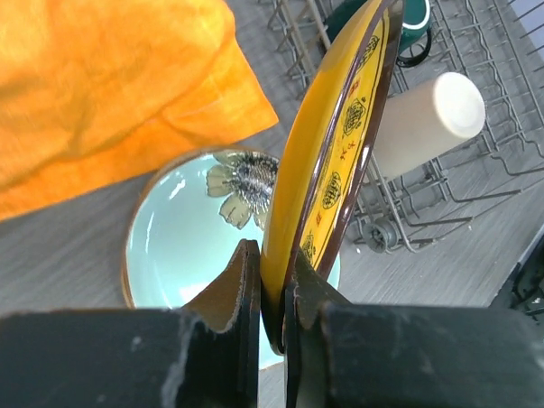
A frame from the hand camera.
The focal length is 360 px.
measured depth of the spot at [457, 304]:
0.45 meters
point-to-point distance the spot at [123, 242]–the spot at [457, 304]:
0.41 meters
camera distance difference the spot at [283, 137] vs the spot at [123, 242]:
0.07 meters
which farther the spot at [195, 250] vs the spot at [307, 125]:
the spot at [195, 250]
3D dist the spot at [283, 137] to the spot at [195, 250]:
0.16 meters
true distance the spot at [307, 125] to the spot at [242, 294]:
0.05 meters
